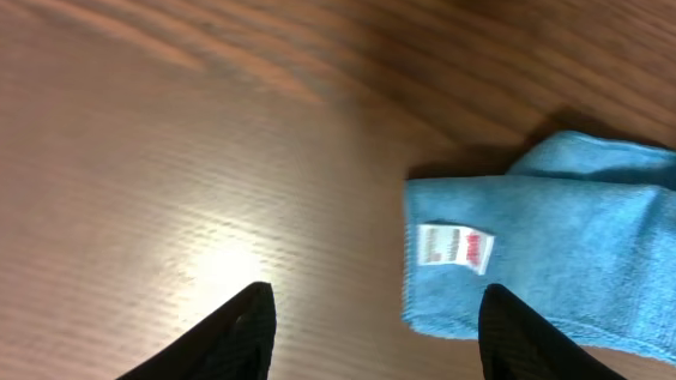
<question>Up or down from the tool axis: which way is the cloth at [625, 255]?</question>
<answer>Down.</answer>
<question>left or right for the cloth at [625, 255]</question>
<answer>Right.</answer>
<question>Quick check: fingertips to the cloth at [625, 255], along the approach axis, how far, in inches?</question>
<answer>3.7 inches.</answer>
